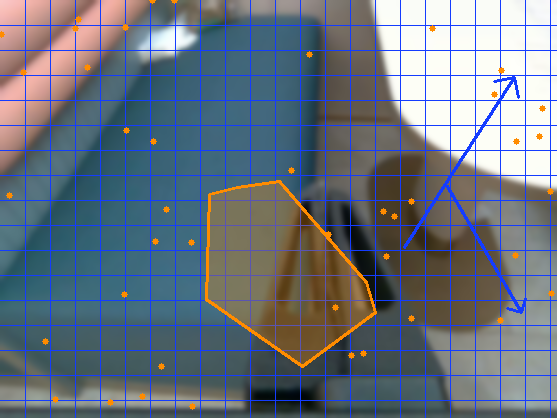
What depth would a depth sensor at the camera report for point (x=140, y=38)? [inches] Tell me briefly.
Point (x=140, y=38) appears at a camera distance of 46 in.

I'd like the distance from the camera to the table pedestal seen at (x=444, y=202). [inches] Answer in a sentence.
The camera is separated from the table pedestal seen at (x=444, y=202) by 40 in.

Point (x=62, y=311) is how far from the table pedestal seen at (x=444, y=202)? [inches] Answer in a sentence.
The distance of the table pedestal seen at (x=444, y=202) from point (x=62, y=311) is about 36 in.

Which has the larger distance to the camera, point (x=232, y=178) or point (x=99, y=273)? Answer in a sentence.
In terms of distance to the camera, between point (x=232, y=178) and point (x=99, y=273) the larger belongs to point (x=232, y=178).

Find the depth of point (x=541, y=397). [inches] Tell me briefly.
The camera sees point (x=541, y=397) at a depth of 35 in.

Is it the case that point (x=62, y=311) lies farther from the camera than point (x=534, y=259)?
no

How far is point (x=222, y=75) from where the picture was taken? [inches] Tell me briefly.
Point (x=222, y=75) appears at a camera distance of 43 in.

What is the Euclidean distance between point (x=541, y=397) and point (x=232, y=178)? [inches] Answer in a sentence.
Measured in 3D, the distance from point (x=541, y=397) to point (x=232, y=178) is 36 in.

